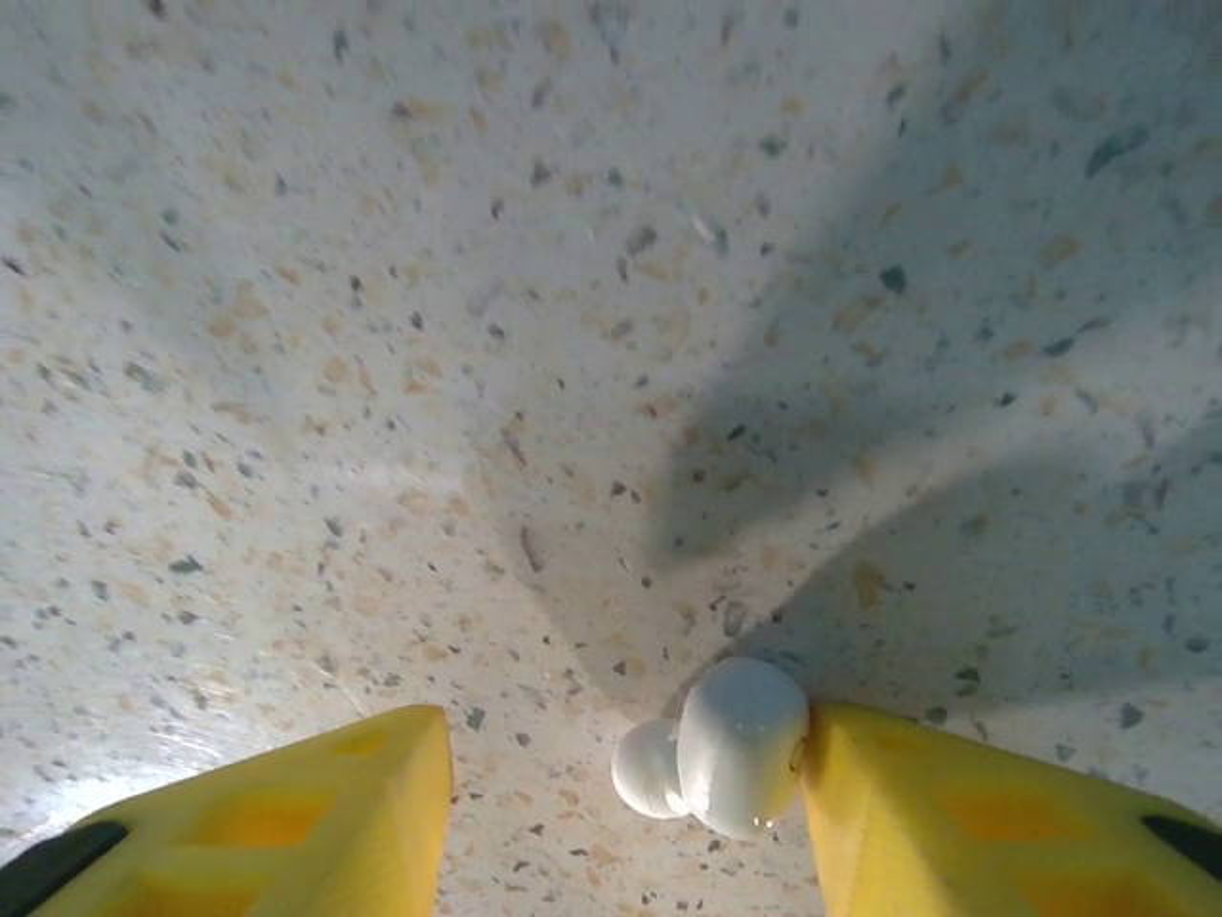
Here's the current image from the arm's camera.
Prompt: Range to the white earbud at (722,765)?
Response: 88 millimeters

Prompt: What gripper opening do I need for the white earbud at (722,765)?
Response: 21 millimeters

